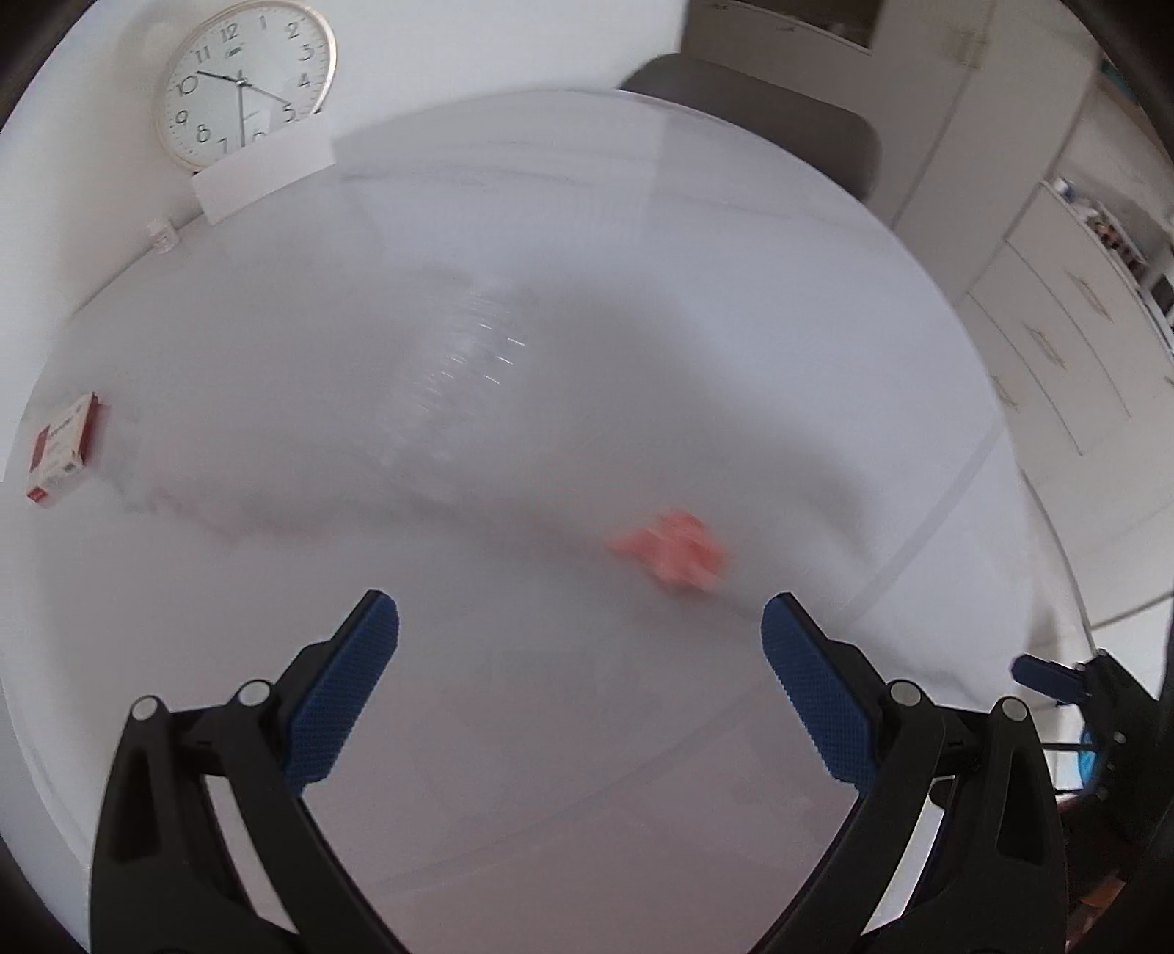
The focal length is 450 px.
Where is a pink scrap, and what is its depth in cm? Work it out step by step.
Position in the image: (671, 550)
Edge pixels: (644, 527), (718, 579)
Span in pixels = sqrt((718 - 644)**2 + (579 - 527)**2) = 90 px
Real span ~ 5.1 cm
Distance from the camera = focal length * real span / span in pixels = 450 * 5.1 / 90 = 25.5 cm
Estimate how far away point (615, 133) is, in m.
0.483
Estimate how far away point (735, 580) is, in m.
0.236
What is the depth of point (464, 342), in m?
0.298
